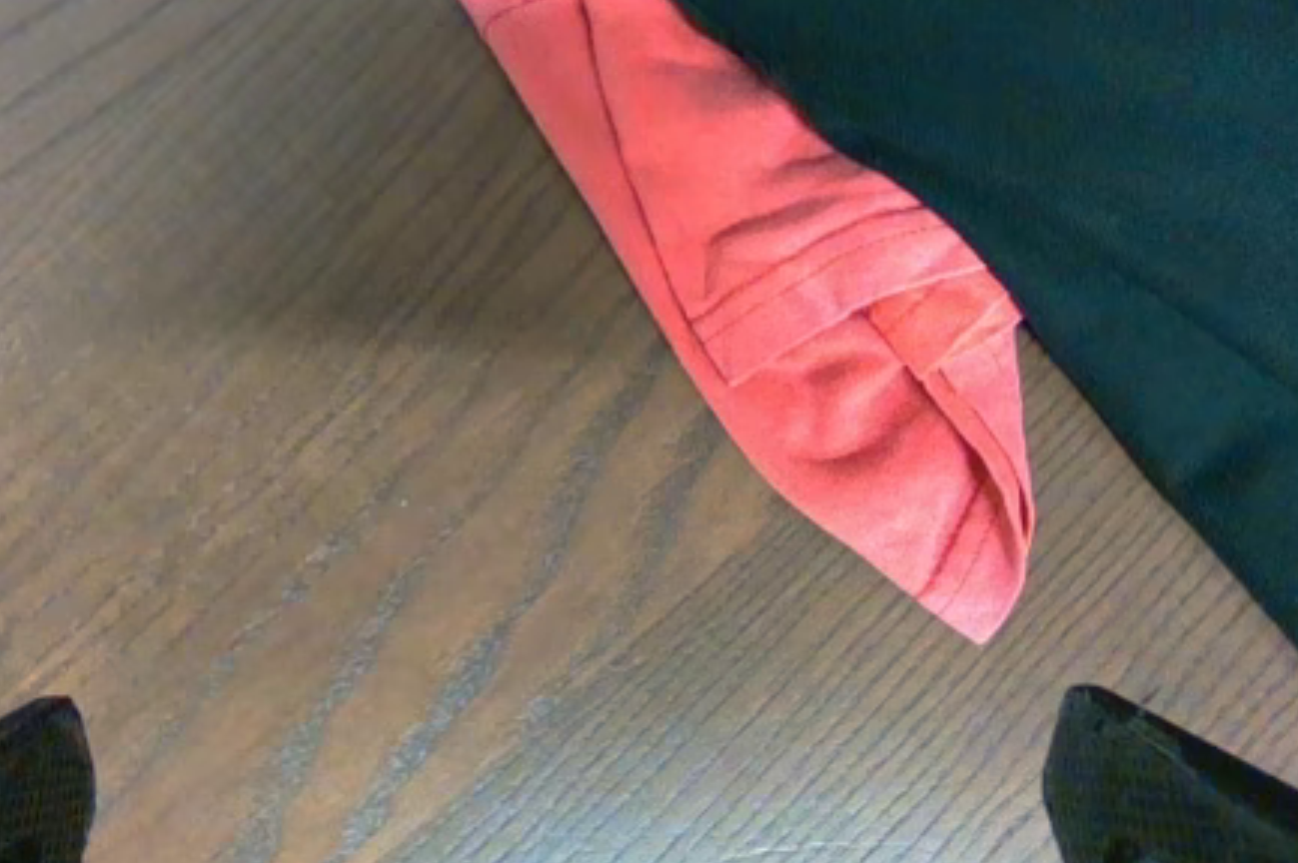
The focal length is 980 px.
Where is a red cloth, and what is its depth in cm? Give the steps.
Position in the image: (792, 304)
Edges: (646, 305), (828, 145)
Span in pixels = sqrt((828 - 646)^2 + (305 - 145)^2) = 242 px
Physical span: about 5.5 cm
Depth = focal length * physical span / span in pixels = 980 * 5.5 / 242 = 22.3 cm
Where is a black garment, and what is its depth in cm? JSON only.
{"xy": [1170, 154], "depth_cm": 22.4}
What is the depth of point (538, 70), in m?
0.241
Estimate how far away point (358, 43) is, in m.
0.254
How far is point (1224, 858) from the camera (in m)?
0.071
